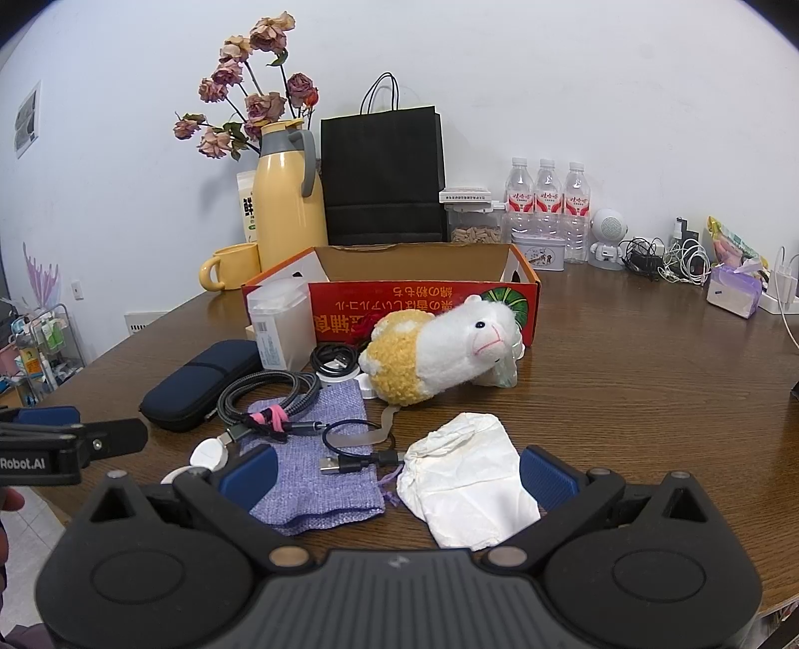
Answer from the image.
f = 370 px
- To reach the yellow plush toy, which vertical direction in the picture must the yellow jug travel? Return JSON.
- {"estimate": "down"}
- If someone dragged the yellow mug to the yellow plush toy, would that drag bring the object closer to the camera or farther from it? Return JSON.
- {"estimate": "closer"}
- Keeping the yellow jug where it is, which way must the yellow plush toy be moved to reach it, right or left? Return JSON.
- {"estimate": "left"}
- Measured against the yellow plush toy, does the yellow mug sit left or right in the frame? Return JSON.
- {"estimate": "left"}
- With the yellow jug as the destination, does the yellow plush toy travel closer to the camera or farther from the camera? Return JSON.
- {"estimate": "farther"}
